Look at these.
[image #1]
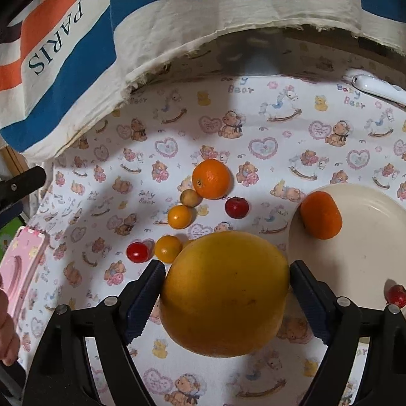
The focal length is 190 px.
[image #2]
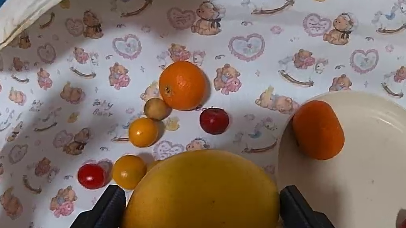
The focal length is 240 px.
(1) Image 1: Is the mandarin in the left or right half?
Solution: Right.
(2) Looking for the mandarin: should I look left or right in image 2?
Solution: Right.
